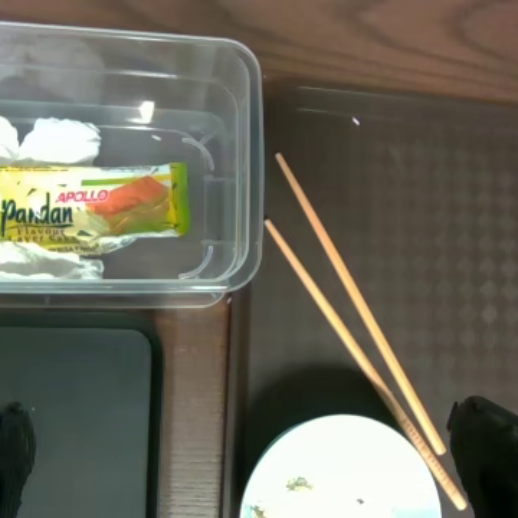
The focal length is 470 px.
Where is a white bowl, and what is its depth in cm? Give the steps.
Position in the image: (341, 468)
Endpoints: (256, 466), (426, 466)
Apparent size = 426 - 256 = 170 px
Actual size ~ 10.3 cm
Distance = focal length * actual size / apparent size = 470 * 10.3 / 170 = 28.5 cm
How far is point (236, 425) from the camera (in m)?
0.311
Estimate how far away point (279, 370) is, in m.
0.320
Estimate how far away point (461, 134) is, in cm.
36.6
